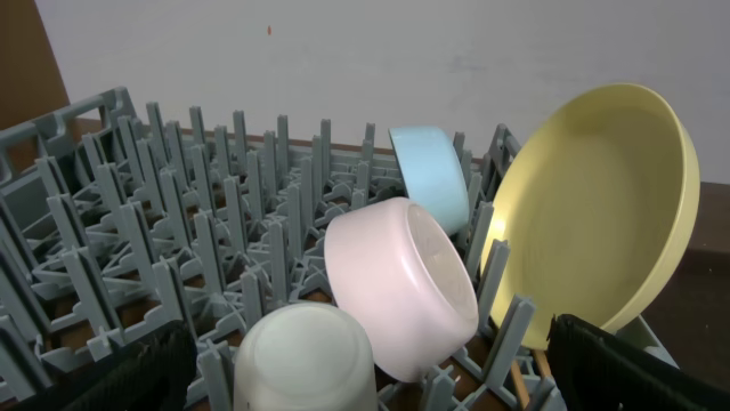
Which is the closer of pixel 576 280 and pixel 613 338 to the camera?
pixel 613 338

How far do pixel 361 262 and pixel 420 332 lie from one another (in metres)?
0.049

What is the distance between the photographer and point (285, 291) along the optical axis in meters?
0.289

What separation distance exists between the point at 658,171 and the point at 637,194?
0.021 metres

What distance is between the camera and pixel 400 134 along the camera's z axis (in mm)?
312

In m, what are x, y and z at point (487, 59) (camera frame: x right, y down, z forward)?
(0.173, -0.211, 0.534)

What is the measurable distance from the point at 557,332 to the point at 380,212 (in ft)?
0.480

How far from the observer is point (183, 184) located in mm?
431

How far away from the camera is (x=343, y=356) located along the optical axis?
0.154m

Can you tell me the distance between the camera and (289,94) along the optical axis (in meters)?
0.579

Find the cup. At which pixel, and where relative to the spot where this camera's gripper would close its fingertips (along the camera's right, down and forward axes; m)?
(302,356), offset (-0.026, 0.028, 0.056)

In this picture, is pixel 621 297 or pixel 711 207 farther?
pixel 711 207

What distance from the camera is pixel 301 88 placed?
0.572 m

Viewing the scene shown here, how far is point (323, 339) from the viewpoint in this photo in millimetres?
159

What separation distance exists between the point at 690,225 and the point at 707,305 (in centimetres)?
26.4

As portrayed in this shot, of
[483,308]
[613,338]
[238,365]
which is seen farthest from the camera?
[483,308]

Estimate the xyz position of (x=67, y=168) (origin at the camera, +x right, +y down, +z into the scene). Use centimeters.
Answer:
(-32.5, -4.1, 39.8)

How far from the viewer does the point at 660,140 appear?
202mm
